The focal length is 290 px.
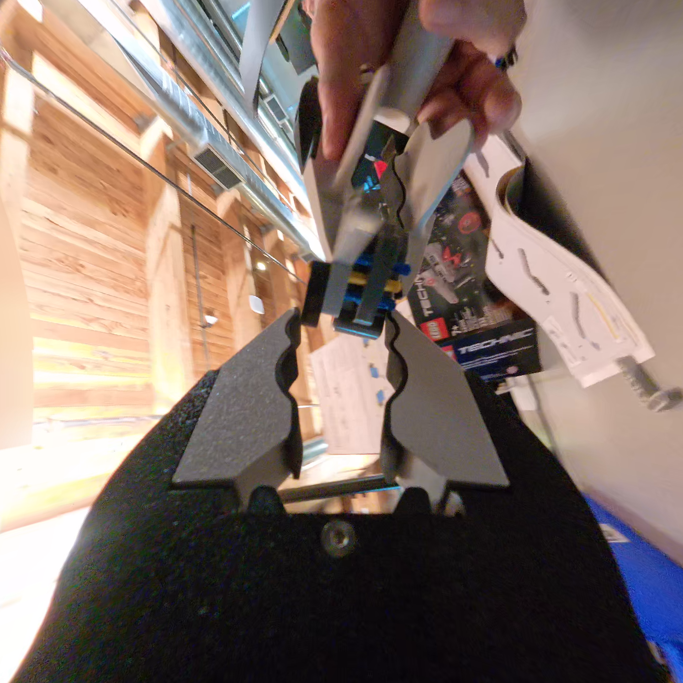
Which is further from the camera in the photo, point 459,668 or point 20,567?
point 20,567

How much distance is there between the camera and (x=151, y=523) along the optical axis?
0.06 metres

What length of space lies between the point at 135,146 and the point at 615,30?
4729mm

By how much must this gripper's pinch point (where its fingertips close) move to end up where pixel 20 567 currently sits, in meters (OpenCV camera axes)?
(-1.389, 0.994, 1.087)

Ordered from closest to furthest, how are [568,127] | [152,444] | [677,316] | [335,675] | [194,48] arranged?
[335,675] < [152,444] < [677,316] < [568,127] < [194,48]

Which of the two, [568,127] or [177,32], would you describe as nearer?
[568,127]

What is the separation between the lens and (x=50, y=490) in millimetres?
1900

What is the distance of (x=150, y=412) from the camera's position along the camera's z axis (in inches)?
105.70

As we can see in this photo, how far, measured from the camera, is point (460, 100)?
149 mm

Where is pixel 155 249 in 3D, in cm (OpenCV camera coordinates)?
(-203.2, -100.7, 313.9)

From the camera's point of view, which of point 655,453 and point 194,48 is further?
point 194,48

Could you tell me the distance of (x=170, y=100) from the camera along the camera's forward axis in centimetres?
303.9

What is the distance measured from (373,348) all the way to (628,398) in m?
0.43

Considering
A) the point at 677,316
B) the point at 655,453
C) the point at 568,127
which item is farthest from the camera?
the point at 655,453

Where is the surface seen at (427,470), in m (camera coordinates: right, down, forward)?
(0.020, 0.029, 0.065)

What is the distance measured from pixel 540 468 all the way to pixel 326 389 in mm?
720

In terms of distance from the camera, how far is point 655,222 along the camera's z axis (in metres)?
0.14

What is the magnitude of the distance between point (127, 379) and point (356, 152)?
3165mm

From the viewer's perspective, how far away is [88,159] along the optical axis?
285.2 cm

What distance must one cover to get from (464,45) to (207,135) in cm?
432.8

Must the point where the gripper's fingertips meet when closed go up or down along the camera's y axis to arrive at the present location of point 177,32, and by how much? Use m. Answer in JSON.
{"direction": "up", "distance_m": 4.232}

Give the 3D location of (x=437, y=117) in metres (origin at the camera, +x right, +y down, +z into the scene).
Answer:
(0.051, -0.119, 0.152)

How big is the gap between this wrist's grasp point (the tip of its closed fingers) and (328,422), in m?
0.66

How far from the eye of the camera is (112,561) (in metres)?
0.05

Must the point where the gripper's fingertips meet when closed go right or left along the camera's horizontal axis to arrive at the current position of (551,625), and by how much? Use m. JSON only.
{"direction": "right", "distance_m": 0.030}

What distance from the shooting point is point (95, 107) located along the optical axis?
10.111ft

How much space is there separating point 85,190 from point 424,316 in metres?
3.74
